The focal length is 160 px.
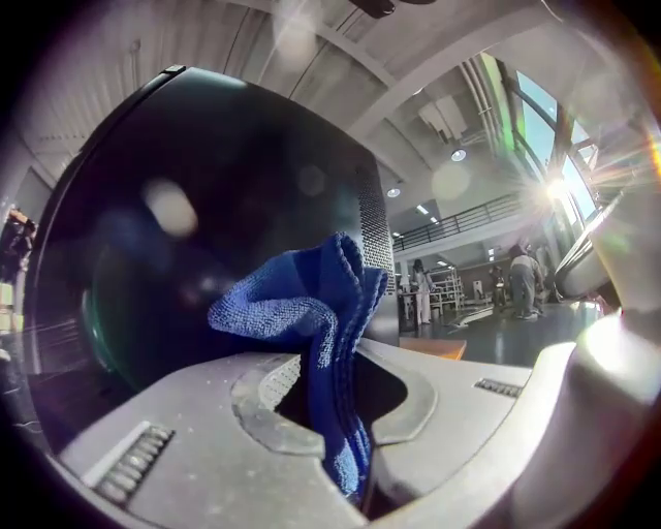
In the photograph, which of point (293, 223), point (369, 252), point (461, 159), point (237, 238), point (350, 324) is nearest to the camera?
point (350, 324)

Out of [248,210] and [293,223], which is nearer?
[248,210]

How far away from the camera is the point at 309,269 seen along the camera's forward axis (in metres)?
0.099

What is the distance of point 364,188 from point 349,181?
0.028m

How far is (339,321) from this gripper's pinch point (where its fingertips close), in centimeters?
3.0

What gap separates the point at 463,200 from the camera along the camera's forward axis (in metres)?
4.760

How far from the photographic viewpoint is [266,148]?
13.8cm

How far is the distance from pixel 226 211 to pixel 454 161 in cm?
708.7

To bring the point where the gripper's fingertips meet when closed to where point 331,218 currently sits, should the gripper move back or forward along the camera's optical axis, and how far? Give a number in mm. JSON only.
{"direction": "forward", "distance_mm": 57}

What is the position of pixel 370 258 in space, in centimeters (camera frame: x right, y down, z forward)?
(5.1, -0.4, 19.2)

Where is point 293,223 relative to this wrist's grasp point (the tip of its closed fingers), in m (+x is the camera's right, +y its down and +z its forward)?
(-0.041, -0.089, 0.031)

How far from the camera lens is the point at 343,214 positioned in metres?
0.180

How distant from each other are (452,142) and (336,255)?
6567 millimetres

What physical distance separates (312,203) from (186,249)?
0.121 meters

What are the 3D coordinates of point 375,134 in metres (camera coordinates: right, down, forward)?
(1.388, -3.871, 3.887)

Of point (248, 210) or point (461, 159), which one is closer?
point (248, 210)

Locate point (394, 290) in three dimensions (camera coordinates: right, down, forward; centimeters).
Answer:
(9.0, 4.1, 20.9)

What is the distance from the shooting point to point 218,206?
4.04 inches

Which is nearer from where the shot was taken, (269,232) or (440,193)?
(269,232)

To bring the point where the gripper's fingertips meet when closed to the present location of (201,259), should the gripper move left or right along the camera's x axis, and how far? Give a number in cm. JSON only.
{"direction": "left", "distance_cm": 9.5}

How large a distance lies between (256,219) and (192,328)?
9.3 cm

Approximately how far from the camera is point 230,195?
0.110 m

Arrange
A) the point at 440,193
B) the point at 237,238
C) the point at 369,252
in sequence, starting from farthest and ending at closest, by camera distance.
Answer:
the point at 440,193 > the point at 369,252 > the point at 237,238

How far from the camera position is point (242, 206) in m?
0.114

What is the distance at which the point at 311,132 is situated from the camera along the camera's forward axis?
7.27 inches

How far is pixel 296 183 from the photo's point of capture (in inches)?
5.98

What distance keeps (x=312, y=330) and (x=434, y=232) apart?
7390mm
